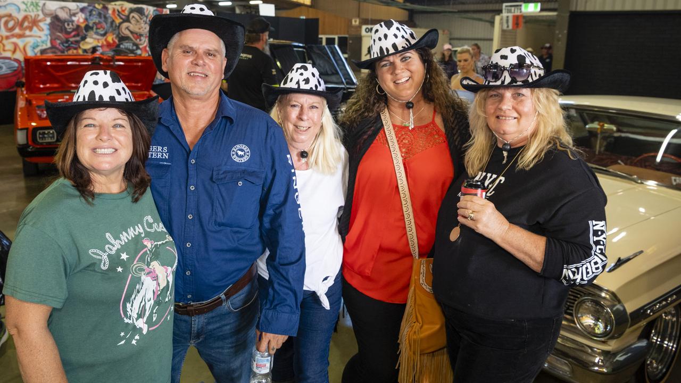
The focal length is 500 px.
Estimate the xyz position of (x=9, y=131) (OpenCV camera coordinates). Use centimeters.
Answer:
(-784, -142, 1173)

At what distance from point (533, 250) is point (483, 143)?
0.54m

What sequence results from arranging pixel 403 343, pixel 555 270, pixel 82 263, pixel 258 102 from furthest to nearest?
pixel 258 102 → pixel 403 343 → pixel 555 270 → pixel 82 263

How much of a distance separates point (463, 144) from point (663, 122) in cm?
220

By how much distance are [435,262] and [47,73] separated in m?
7.48

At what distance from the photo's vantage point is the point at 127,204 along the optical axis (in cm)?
162

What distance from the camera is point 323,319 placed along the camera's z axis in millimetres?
2375

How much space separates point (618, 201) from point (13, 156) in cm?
1008

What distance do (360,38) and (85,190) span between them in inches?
664

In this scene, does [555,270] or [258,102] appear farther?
[258,102]

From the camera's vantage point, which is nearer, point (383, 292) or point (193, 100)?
point (193, 100)

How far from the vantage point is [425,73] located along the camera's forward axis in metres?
2.47

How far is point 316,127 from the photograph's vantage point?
7.77ft

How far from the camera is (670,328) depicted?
3041 millimetres

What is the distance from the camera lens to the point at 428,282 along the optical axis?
223 centimetres

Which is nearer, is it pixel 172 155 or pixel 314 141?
pixel 172 155

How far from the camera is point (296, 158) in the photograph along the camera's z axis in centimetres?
238

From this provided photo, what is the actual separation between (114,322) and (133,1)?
24508 mm

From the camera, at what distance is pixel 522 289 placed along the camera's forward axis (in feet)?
5.87

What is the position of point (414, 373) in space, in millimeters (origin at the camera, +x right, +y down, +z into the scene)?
(334, 823, 2244)

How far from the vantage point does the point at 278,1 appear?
76.9 ft

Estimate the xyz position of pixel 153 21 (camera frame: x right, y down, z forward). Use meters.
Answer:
(-0.73, -0.66, 1.94)

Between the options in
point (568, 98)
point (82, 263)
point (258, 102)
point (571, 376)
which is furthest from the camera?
point (258, 102)
